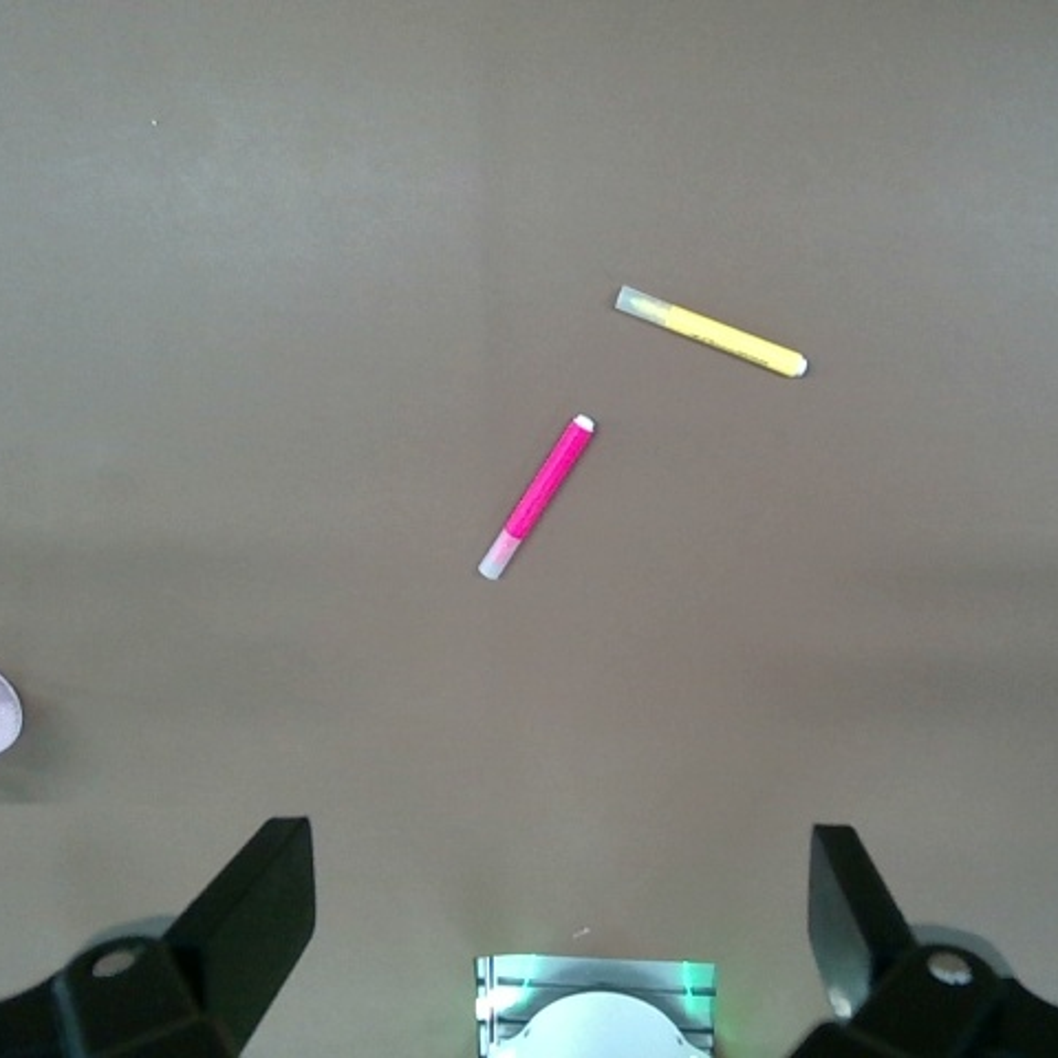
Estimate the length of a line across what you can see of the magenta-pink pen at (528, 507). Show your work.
Physical span ~ 13.5 cm
Opposite edges: (485, 574), (588, 417)
Apparent span = sqrt((588 - 485)**2 + (574 - 417)**2) = 188 px
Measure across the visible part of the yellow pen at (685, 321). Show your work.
Physical span ~ 13.1 cm
Opposite edges: (620, 296), (804, 369)
Apparent span = sqrt((804 - 620)**2 + (369 - 296)**2) = 198 px
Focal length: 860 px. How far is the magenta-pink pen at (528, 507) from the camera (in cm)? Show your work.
Distance from the camera = focal length * physical span / apparent span = 860 * 13.5 / 188 = 61.8 cm
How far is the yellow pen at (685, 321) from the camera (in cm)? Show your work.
Distance from the camera = focal length * physical span / apparent span = 860 * 13.1 / 198 = 56.9 cm
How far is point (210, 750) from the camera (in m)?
0.66
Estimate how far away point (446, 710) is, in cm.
64.3
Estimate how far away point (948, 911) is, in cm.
66.8
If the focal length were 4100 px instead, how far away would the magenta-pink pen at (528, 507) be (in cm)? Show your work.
Distance from the camera = focal length * physical span / apparent span = 4100 * 13.5 / 188 = 294.4 cm
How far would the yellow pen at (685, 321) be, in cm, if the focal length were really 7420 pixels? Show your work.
Distance from the camera = focal length * physical span / apparent span = 7420 * 13.1 / 198 = 490.9 cm
